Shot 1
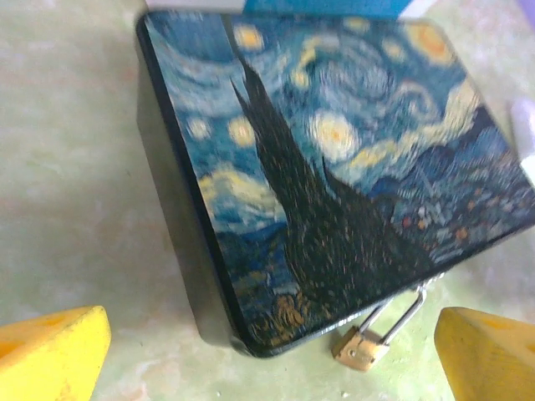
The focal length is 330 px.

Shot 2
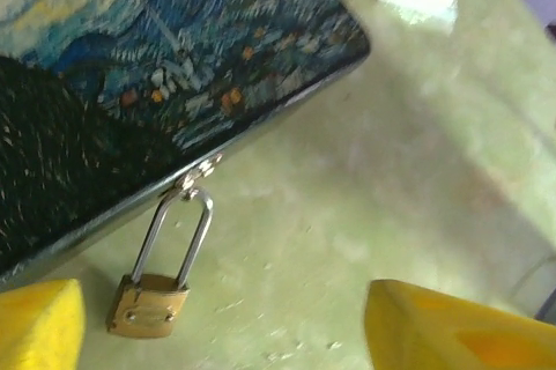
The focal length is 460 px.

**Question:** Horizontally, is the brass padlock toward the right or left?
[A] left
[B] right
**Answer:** A

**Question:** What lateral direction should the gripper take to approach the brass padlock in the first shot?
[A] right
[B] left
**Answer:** A

